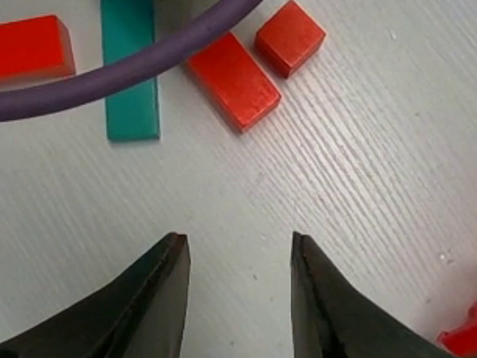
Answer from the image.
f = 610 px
[INFO] the small red cube @ x=290, y=38 breadth: 3.0 cm
[INFO] distance from camera to the small red cube @ x=290, y=38: 29.8 cm
[INFO] the red block @ x=22, y=50 depth value: 29.3 cm
[INFO] camera-to-teal bar @ x=130, y=110 distance: 30.6 cm
